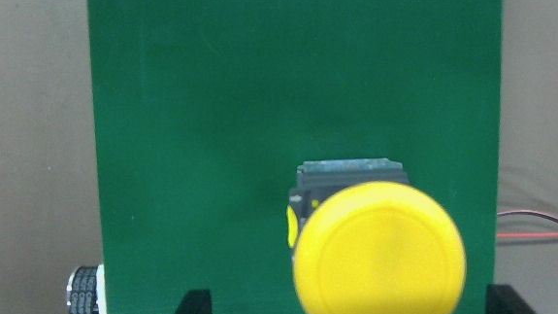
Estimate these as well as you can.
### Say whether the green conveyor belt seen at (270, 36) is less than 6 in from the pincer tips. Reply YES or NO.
YES

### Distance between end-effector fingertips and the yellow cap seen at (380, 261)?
Looks like 44 mm.

